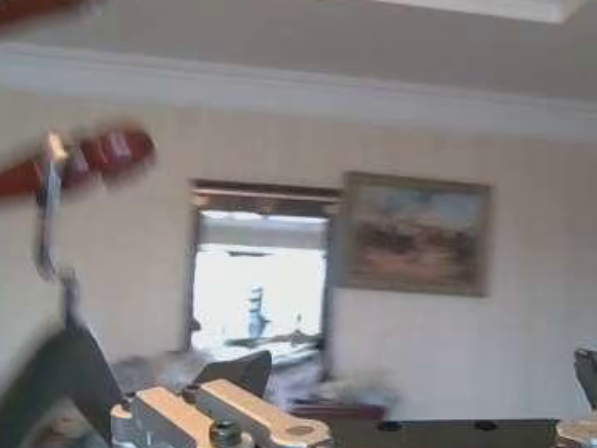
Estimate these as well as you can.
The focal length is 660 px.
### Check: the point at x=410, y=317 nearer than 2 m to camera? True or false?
False

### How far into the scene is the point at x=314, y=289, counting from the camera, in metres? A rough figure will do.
3.37 m

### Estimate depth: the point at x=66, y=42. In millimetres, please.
3315 mm

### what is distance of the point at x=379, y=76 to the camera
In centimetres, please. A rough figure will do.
342 cm

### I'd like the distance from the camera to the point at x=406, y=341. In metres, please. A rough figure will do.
3.40 m

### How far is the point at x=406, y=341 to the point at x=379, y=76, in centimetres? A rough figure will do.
139 cm

